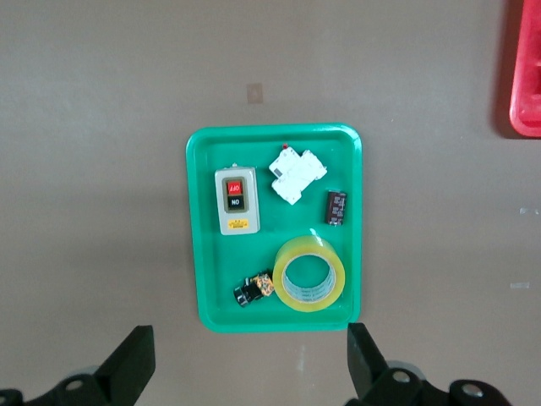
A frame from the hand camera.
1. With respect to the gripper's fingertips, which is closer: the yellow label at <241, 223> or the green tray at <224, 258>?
The yellow label.
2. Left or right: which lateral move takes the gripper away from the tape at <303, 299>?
Left.
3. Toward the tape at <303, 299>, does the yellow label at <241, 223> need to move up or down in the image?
Down.
